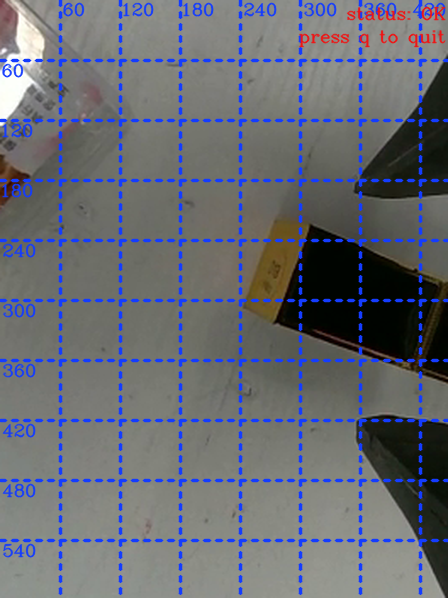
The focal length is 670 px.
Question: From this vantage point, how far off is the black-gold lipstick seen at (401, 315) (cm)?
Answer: 14.7

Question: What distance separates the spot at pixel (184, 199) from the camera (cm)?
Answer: 15.3

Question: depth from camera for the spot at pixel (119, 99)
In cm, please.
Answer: 14.6

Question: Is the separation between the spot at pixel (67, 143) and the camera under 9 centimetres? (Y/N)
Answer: N

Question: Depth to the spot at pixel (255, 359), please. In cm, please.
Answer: 16.3

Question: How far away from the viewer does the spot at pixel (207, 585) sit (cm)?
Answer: 16.8

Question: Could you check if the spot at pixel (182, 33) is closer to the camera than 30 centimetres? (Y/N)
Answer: Y

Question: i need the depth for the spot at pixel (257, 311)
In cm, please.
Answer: 15.1

